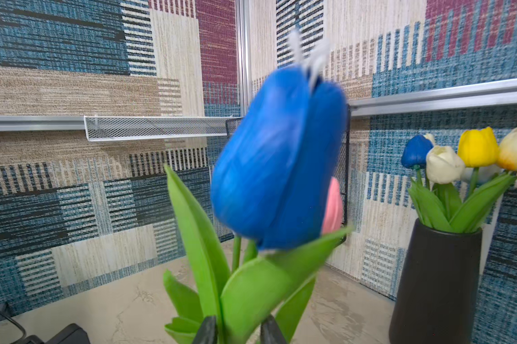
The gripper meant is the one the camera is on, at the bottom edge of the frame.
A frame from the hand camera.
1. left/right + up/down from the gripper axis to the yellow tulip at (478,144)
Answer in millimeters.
right by 281 millimeters and up by 23 millimeters
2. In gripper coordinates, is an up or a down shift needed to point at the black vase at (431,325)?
down
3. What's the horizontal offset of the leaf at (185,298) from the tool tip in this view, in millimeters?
left by 29 millimeters
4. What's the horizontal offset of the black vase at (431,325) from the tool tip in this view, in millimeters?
right by 277 millimeters
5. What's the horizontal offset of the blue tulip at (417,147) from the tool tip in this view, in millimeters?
right by 240 millimeters
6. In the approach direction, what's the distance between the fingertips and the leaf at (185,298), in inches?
1.2 inches
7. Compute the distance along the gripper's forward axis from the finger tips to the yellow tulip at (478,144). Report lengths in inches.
7.9 inches
